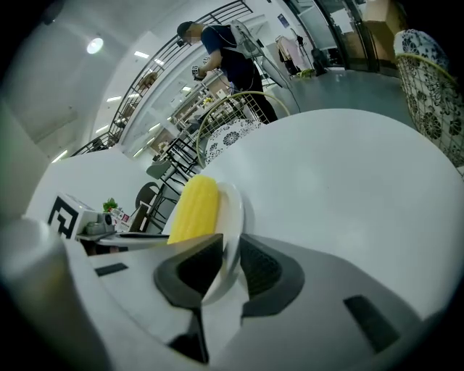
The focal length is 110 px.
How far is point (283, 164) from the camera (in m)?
0.140
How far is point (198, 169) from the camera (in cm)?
229.0
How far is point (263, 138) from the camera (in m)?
0.202
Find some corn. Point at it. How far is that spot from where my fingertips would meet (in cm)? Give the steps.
Where the fingertips would meet: at (224, 233), depth: about 10.7 cm
Corn: at (199, 203), depth: about 12.4 cm
Ahead = object depth - fingertip depth = 12.4 - 10.7 = 1.7 cm
Right of the fingertips: about -3.1 cm
Down from the fingertips: about -2.8 cm
Straight-line distance = sqrt(ahead^2 + right^2 + down^2) = sqrt(1.7^2 + (-3.1)^2 + (-2.8)^2) = 4.5 cm
